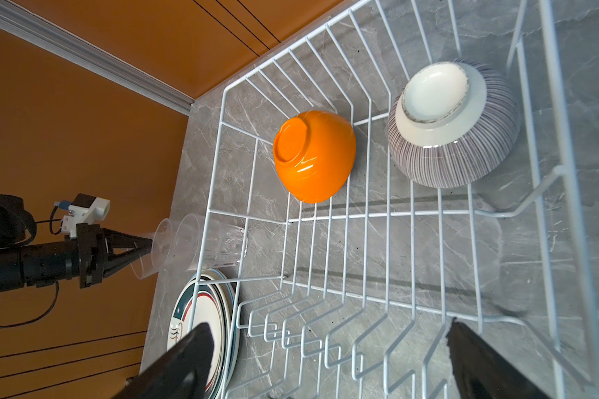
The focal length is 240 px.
Q: To tow the dish rack at [424, 384] toward the nearer side edge of the picture, do you pull it right?
A) yes
B) no
A: A
Q: A card covers exactly one half of the image, left or right. Which half must it be if the part of the dish rack at [424, 384] is hidden?
A) left
B) right
A: B
